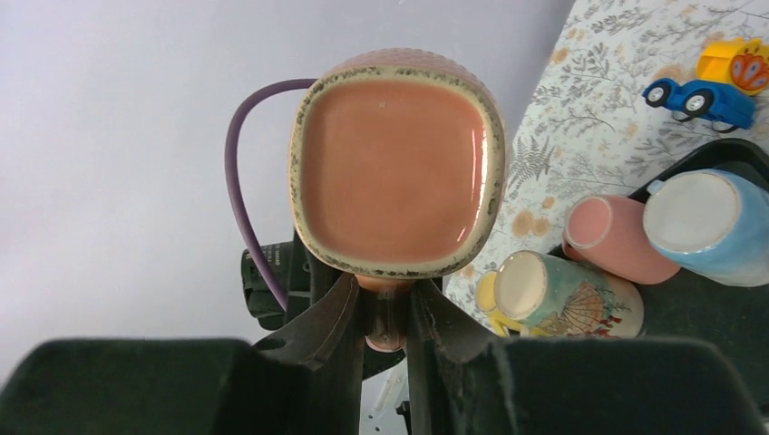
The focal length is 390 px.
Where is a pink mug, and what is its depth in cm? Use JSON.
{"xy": [604, 236], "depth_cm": 37.2}
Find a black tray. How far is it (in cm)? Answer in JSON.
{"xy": [700, 308], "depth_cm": 37.4}
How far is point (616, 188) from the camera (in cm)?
49.5
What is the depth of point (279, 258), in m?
0.292
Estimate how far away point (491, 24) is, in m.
0.702
